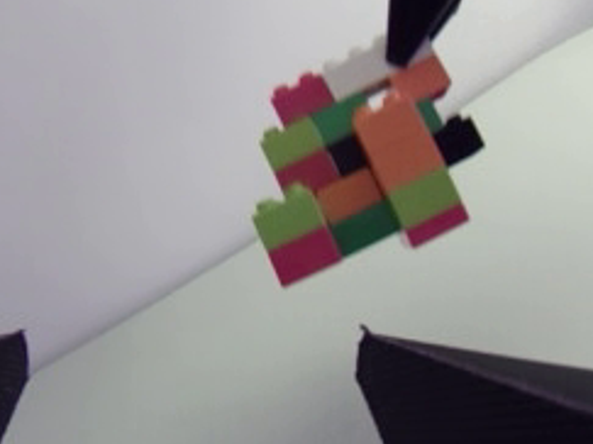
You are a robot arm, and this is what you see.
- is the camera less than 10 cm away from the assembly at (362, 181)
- No
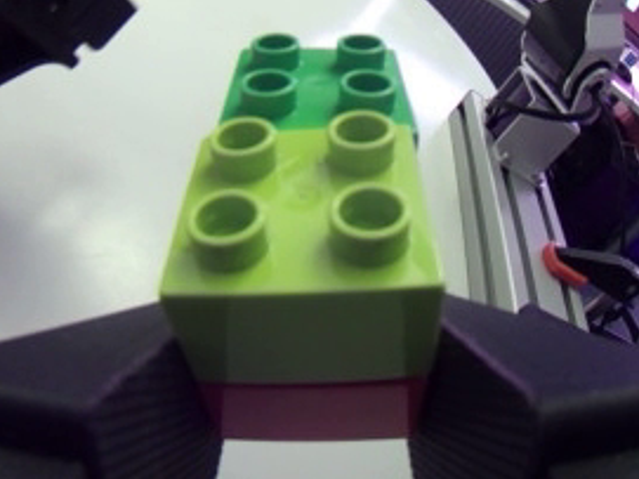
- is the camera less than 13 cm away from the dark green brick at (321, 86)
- Yes
